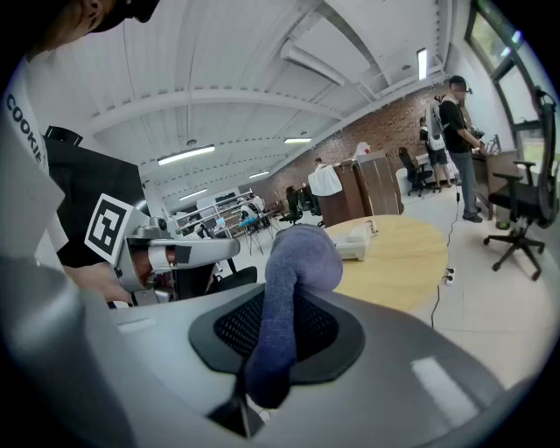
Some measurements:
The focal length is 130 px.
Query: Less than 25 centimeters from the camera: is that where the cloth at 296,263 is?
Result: Yes.
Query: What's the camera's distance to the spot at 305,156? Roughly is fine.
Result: About 500 centimeters.
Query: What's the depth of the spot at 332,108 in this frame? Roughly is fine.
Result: About 285 centimeters.
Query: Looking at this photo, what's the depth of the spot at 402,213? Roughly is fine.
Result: About 150 centimeters.
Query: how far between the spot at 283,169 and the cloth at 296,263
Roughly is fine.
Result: About 562 centimeters.
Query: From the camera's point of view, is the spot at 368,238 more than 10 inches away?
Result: Yes.
